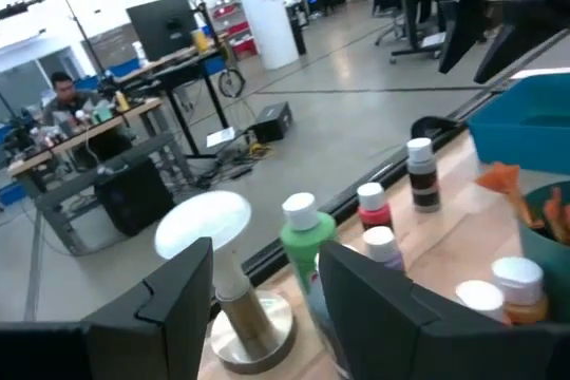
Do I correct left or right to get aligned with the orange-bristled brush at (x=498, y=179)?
right
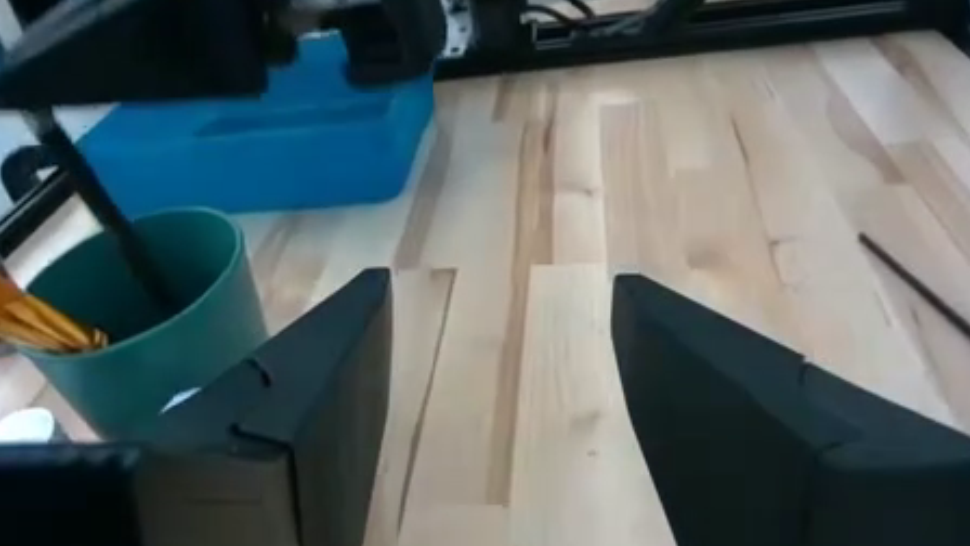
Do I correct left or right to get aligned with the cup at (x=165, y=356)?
left
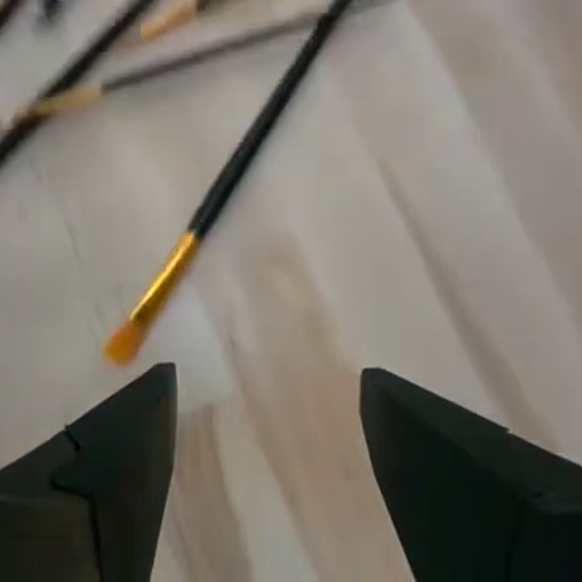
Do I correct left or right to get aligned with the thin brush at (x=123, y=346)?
left
